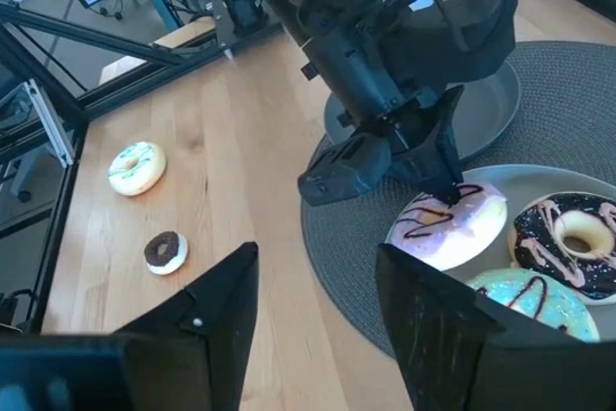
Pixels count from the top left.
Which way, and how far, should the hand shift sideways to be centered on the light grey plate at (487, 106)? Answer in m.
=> 0.192 m right
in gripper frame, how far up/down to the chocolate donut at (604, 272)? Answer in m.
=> 0.065 m down
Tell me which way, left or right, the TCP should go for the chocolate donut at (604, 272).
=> right
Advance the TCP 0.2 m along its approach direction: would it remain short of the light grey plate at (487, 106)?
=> yes
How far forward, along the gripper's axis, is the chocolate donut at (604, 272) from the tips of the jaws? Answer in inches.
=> 4.3 in
